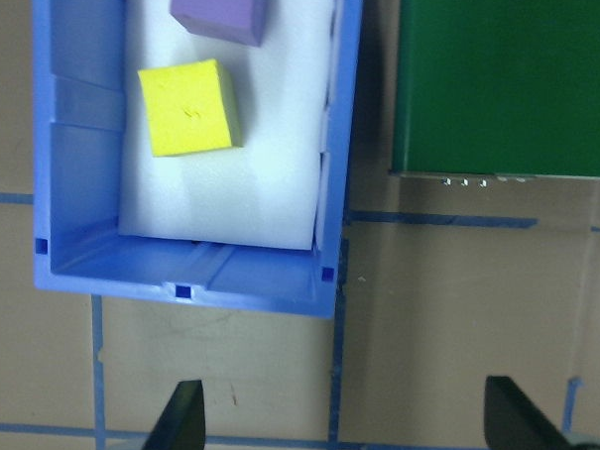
What is the Euclidean distance between the yellow block seen at 188,107 and the purple block seen at 218,8? A rough figure will do. Write numbers in words.
seven centimetres
Estimate the true distance between the spot at pixel 497,66 and the spot at pixel 282,442. A rough figure will do. Write numbers in words.
forty centimetres
What's the camera's distance to the yellow block seen at 188,107? A rough figure will do. Write numbers in words.
thirty-four centimetres
